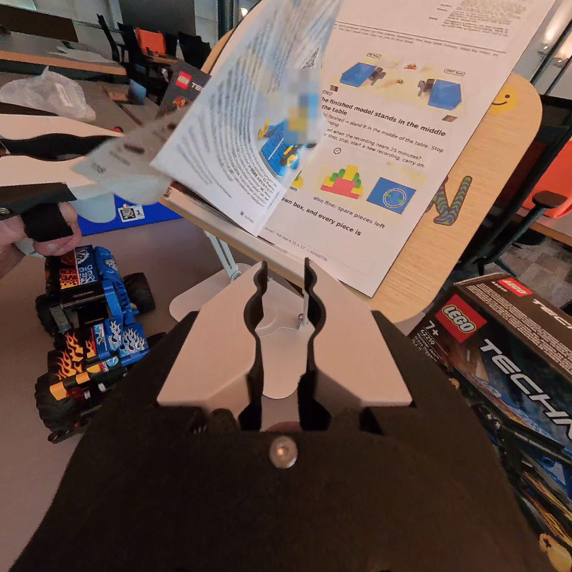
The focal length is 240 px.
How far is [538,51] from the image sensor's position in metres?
4.22

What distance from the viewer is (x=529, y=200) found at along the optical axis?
1.10 meters

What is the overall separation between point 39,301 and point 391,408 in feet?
1.22

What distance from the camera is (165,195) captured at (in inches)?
9.72

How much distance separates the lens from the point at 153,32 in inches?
167.73

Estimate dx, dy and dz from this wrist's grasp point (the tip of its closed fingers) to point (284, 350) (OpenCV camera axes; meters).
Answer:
(-0.002, 0.106, 0.187)

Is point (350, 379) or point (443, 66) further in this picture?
point (443, 66)

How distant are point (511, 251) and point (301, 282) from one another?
10.352 ft

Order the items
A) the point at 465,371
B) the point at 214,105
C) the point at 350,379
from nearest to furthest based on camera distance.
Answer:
the point at 350,379
the point at 214,105
the point at 465,371

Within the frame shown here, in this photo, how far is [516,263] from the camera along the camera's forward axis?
2.24m

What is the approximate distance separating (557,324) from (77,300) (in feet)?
1.30

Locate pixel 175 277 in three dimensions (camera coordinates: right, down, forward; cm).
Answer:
(-18.8, -1.4, 40.9)

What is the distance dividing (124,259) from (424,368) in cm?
47.9

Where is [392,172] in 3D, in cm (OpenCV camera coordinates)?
(8.9, -9.5, 20.1)

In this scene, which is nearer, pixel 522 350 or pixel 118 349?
pixel 522 350

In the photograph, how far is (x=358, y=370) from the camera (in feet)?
0.23

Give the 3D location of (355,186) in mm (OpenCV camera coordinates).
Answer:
(60, -86, 208)

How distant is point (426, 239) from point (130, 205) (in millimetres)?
503

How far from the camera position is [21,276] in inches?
14.05

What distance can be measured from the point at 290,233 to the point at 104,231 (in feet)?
1.41

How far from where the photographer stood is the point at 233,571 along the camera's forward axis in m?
0.04

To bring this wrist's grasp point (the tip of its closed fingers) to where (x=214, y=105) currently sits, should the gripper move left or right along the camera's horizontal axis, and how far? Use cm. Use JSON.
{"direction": "left", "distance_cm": 4.5}

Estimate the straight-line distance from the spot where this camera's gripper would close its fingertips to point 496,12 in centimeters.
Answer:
31.1

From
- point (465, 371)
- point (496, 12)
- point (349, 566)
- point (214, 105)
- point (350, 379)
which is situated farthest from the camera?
point (496, 12)

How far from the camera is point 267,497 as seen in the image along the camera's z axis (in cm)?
4.3

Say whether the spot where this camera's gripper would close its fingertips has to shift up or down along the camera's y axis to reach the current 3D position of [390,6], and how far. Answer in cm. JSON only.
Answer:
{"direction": "up", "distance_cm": 26.5}

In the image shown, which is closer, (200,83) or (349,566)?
(349,566)
